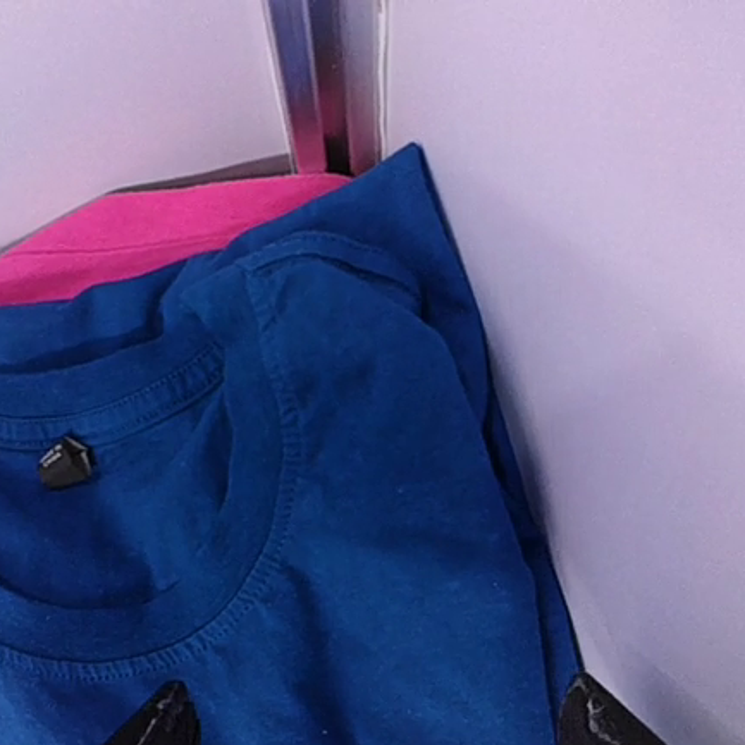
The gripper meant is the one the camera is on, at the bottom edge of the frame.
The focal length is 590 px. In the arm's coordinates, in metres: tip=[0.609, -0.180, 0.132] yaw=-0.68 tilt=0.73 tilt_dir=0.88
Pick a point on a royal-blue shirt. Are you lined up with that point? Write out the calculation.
Royal-blue shirt: at (246, 568)
Spot straight below the gripper: (375, 666)
Offset right in the image ≈ -0.036 m
Offset up in the image ≈ 0.027 m
Image right, in the arm's axes = (cos(yaw), sin(yaw)) = (cos(-0.68), sin(-0.68)) = (0.778, -0.629)
Image up, in the arm's axes = (-sin(yaw), cos(yaw)) = (0.629, 0.778)
Move = offset right * image right + offset up * image up = -0.036 * (0.778, -0.629) + 0.027 * (0.629, 0.778) = (-0.011, 0.044) m
Target = tip + move = (0.609, -0.180) + (-0.011, 0.044) = (0.598, -0.136) m
Distance to move = sqrt((-0.011)^2 + 0.044^2) = 0.045 m
Lined up (within 0.02 m)? 0.045 >= 0.02, so no
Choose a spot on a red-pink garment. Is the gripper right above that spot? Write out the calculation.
Red-pink garment: at (143, 241)
Spot straight below the gripper: (375, 666)
Offset right in the image ≈ -0.080 m
Offset up in the image ≈ 0.141 m
Image right, in the arm's axes = (cos(yaw), sin(yaw)) = (cos(-0.68), sin(-0.68)) = (0.778, -0.629)
Image up, in the arm's axes = (-sin(yaw), cos(yaw)) = (0.629, 0.778)
Move = offset right * image right + offset up * image up = -0.080 * (0.778, -0.629) + 0.141 * (0.629, 0.778) = (0.026, 0.160) m
Target = tip + move = (0.609, -0.180) + (0.026, 0.160) = (0.635, -0.020) m
Distance to move = sqrt(0.026^2 + 0.160^2) = 0.162 m
Lined up (within 0.02 m)? 0.162 >= 0.02, so no
